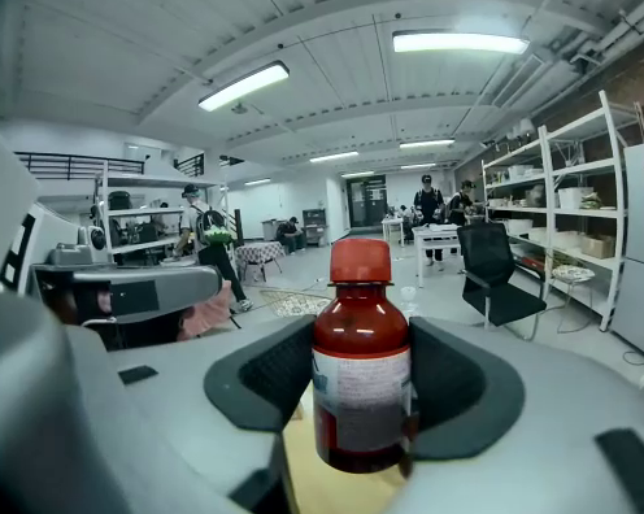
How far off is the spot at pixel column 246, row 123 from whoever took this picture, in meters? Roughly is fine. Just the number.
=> 3.02
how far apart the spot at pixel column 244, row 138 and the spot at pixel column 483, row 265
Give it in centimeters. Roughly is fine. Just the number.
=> 442
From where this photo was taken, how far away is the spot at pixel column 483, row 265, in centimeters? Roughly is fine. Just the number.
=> 122
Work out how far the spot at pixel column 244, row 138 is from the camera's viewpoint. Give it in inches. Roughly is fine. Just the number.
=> 138
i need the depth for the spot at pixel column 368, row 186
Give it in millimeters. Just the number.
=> 4666
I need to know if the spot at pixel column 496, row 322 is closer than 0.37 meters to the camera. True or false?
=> False.
